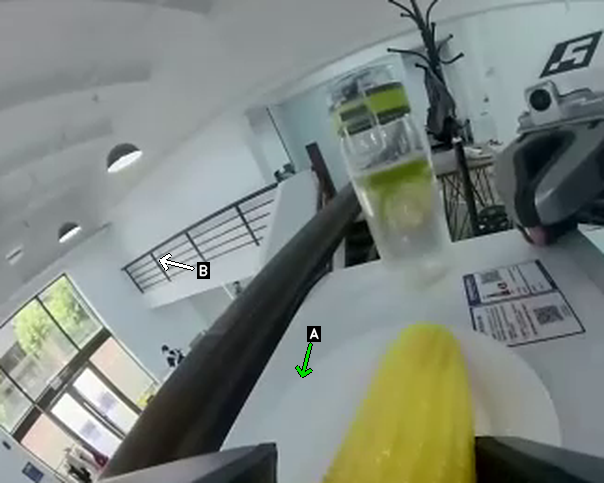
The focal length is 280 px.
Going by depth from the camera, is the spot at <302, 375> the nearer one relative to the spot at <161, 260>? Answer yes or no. yes
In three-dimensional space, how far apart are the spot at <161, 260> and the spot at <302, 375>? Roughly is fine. 6.8 m
